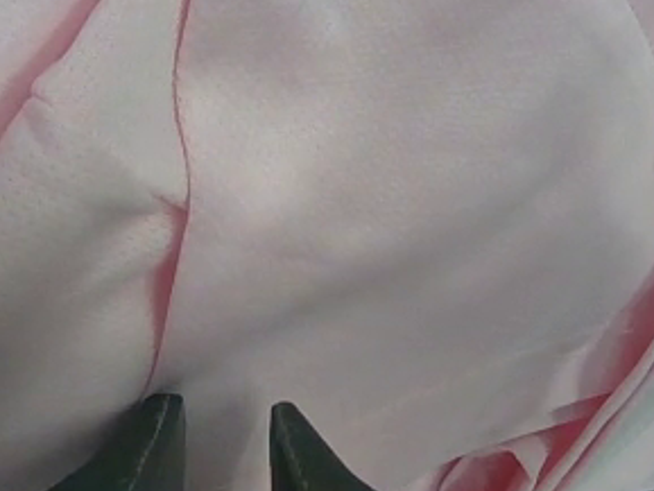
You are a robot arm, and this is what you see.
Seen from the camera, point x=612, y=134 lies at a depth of 181 millimetres.
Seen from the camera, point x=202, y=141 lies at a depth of 122 millimetres.
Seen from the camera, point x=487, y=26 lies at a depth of 149 millimetres.
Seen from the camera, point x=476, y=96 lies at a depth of 154 millimetres.
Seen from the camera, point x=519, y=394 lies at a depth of 205 millimetres.
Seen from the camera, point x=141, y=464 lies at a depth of 105 millimetres.
